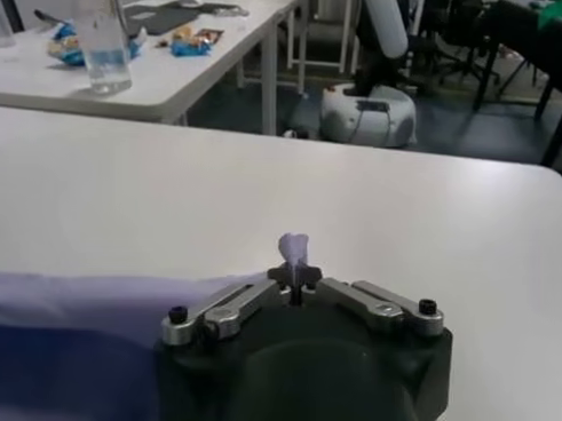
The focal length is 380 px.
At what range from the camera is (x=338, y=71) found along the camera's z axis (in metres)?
3.476

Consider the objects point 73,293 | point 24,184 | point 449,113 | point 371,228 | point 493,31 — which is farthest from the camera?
point 449,113

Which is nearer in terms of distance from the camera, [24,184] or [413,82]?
[24,184]

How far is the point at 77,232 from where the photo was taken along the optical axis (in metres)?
0.376

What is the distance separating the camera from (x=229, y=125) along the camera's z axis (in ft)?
8.198

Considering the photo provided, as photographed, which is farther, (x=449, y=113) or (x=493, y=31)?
(x=449, y=113)

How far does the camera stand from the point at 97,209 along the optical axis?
40.6cm

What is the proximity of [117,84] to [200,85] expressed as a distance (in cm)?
18.1

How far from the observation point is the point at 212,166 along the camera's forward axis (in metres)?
0.481

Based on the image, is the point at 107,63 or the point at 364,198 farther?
the point at 107,63

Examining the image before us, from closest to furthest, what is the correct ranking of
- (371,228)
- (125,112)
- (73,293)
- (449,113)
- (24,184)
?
(73,293) < (371,228) < (24,184) < (125,112) < (449,113)

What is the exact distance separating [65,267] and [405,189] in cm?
35.8

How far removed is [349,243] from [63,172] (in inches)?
13.81

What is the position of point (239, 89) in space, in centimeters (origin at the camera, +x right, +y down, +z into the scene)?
(-32.2, -95.8, 304.9)

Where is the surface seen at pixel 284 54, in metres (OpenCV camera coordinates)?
(0.041, -1.573, 3.840)

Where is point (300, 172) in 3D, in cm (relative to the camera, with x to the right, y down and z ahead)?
(2.5, -4.7, 47.3)

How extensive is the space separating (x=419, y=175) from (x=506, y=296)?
0.199 metres

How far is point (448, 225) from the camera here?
15.21 inches

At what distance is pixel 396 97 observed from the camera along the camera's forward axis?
2.238m

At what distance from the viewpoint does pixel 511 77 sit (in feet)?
10.129

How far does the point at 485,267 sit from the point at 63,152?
1.695 ft

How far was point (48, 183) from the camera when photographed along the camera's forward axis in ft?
1.466

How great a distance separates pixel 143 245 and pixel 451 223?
0.310 metres
